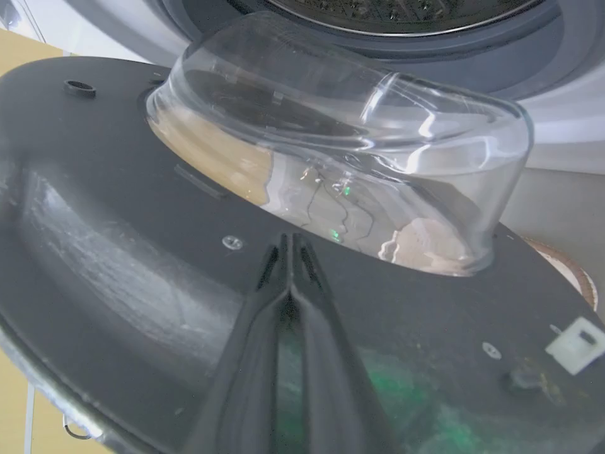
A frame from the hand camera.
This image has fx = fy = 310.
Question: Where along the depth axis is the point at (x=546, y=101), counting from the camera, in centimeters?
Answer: Around 27.9 centimeters.

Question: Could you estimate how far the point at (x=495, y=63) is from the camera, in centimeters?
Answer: It's roughly 28.9 centimeters from the lens.

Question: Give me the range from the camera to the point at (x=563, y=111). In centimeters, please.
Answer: 28.9 centimeters or so.

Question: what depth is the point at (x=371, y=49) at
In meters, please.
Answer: That's 0.399 meters.

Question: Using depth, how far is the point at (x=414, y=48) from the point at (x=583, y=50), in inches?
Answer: I get 8.3 inches.

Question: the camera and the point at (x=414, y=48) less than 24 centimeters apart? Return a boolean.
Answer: false

